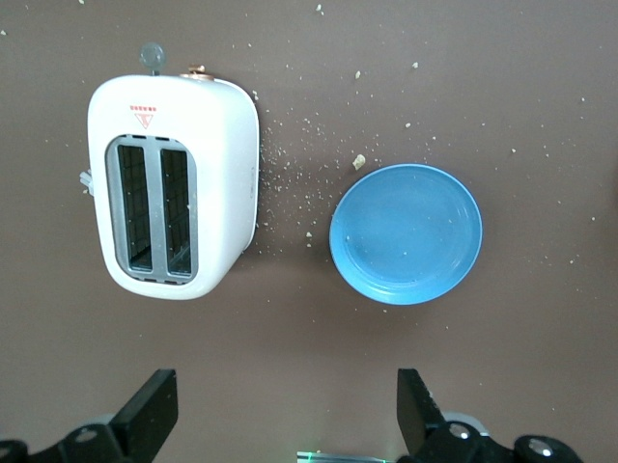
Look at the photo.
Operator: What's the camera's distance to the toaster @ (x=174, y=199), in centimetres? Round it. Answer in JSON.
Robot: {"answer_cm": 38}
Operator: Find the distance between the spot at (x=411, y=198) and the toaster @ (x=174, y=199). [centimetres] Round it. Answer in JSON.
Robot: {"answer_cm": 30}
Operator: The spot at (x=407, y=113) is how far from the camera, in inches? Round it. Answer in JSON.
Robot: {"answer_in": 18}
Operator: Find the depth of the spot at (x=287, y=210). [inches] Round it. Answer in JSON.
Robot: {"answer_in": 21}
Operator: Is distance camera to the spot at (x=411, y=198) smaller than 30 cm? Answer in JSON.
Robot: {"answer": false}
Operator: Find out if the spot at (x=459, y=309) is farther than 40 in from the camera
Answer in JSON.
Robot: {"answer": false}
